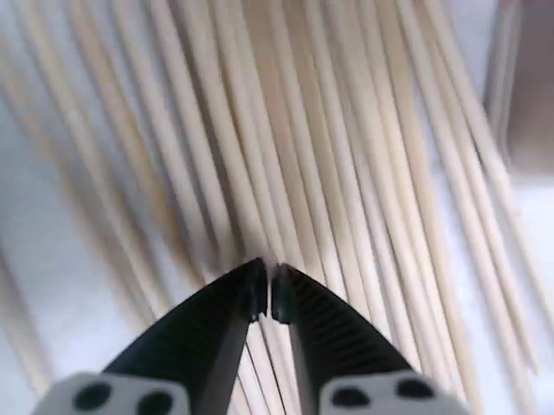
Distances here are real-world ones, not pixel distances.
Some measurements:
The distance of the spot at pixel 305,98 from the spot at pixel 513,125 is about 8 centimeters.
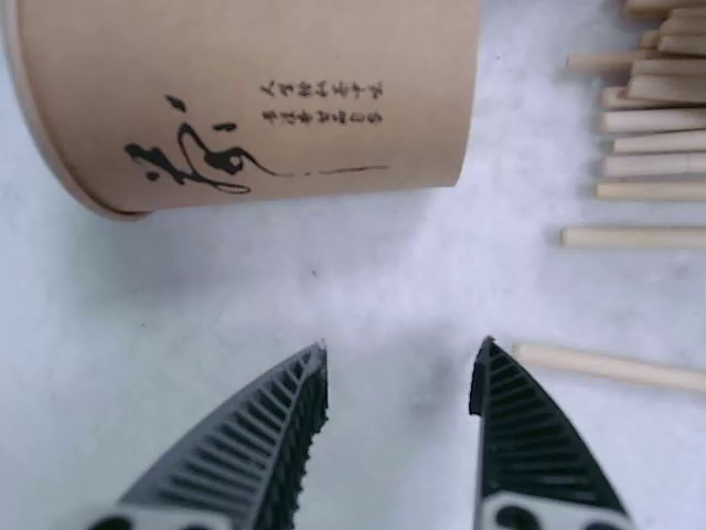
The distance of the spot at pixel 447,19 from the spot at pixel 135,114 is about 6 centimeters.
